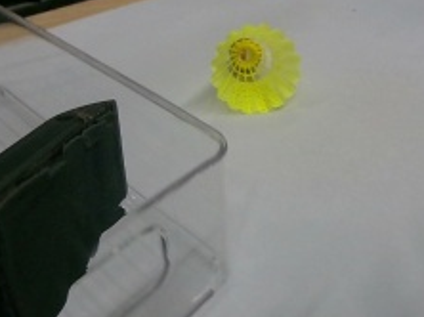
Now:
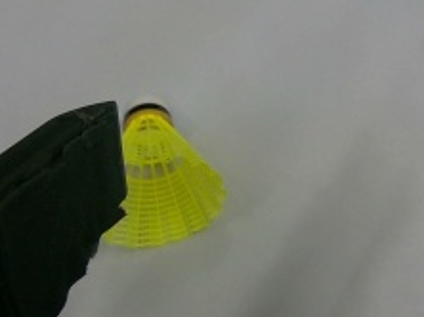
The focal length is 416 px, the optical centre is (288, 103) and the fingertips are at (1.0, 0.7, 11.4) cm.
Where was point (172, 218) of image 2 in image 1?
[257, 101]
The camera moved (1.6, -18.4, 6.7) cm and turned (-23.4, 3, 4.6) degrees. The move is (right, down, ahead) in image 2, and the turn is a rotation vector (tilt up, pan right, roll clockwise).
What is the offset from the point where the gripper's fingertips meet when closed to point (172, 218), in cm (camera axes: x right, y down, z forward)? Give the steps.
In image 1: (257, 101)
Lens distortion: small
Corrected for the turn = (257, 101) rotated by (23.4, -3, -4.6) degrees = (223, -76)
Disparity in y = -76 - 218 = -294 px
Pixels from centre = -76 - 103 = -179 px
Depth = (focal length · move down - pixels from centre · move ahead) / disparity = (416 · (-18.4) - (-179) · 6.7) / (-294) = (-7654.4 - (-1199.3)) / (-294) = -6455.1 / (-294) = 22.0 cm
Right of the camera = (x - centre x) · depth / focal length = (172 - 288) · 22.0 / 416 = -6.1 cm
Down from the camera = (y - centre y) · depth / focal length = (218 - 103) · 22.0 / 416 = 6.1 cm
Offset = (right, down, depth) - fingertips = (-6.1, 6.1, 22.0) - (1.0, 0.7, 11.4) = (-7.1, 5.4, 10.6) cm
If I closed now, would that point be between the fingertips? no
